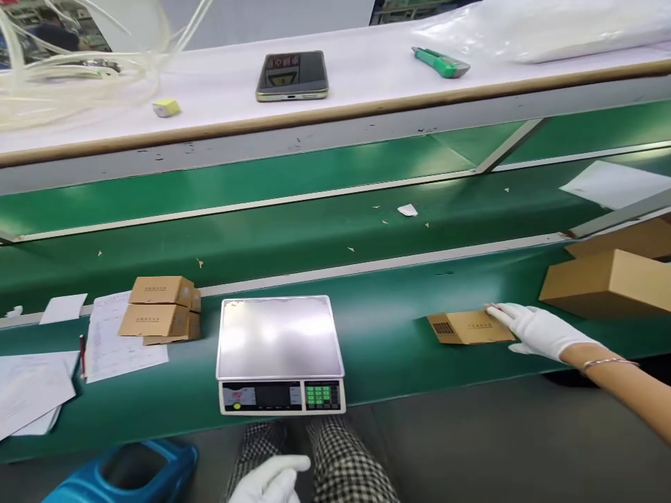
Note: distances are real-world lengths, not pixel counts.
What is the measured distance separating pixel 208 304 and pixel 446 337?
25.14 inches

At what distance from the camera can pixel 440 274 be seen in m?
0.797

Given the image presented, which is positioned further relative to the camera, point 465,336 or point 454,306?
point 454,306

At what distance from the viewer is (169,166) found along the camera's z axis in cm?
20.3

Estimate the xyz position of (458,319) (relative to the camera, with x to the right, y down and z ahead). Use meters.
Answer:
(0.272, 0.215, 0.643)

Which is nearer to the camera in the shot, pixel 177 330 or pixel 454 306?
pixel 177 330

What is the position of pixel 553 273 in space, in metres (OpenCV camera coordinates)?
(0.635, 0.089, 0.926)

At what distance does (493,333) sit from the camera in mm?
659

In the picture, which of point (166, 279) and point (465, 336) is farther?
point (465, 336)

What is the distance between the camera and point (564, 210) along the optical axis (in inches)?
44.93

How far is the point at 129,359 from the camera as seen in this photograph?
45.1 centimetres

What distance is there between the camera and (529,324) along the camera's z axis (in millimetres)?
596

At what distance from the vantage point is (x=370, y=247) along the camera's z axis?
0.837m

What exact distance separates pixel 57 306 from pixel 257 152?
0.877 meters

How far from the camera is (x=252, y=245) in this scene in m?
0.720

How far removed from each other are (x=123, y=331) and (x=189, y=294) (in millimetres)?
173

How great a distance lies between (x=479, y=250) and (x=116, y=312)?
3.948 ft

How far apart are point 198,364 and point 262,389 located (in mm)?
228

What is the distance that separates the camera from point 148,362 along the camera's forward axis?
1.500 feet

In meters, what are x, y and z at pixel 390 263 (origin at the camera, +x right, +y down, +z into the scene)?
(0.162, 0.052, 0.811)

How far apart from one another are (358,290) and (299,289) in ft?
0.560
